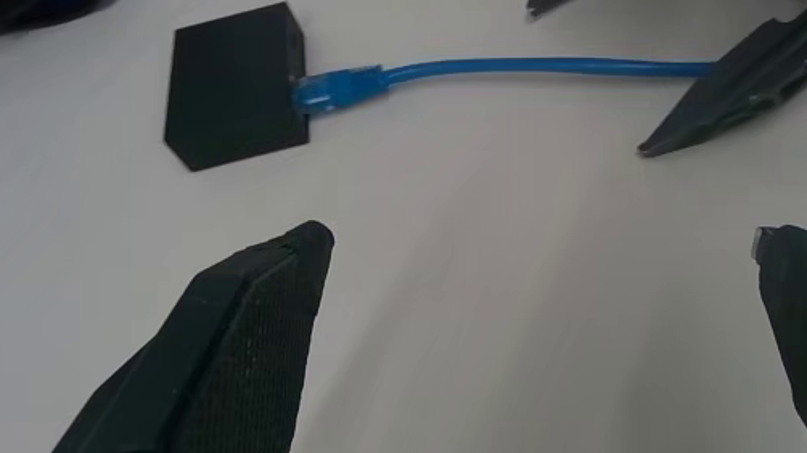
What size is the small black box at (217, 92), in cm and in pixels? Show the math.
Real size: about 5.0 cm
Edges: (167, 105), (304, 70)
Size in pixels = sqrt((304 - 167)^2 + (105 - 70)^2) = 141 px
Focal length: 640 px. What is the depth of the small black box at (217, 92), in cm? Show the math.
Distance = focal length * real size / size in pixels = 640 * 5.0 / 141 = 22.7 cm
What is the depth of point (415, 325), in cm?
17.7
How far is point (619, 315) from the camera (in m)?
0.170
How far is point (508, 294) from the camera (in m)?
0.179
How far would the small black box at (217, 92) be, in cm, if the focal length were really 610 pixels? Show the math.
Distance = focal length * real size / size in pixels = 610 * 5.0 / 141 = 21.6 cm
